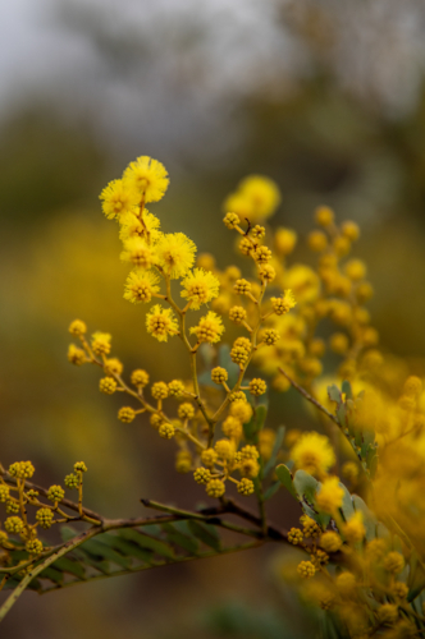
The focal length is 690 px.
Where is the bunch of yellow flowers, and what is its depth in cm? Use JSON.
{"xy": [209, 330], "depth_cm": 15.1}
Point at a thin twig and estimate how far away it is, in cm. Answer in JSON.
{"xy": [309, 396], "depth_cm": 15.8}
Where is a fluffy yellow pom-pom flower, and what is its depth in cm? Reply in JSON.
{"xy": [147, 178], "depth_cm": 14.7}
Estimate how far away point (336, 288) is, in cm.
20.9
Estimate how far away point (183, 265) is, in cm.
15.0
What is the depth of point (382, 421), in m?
0.154
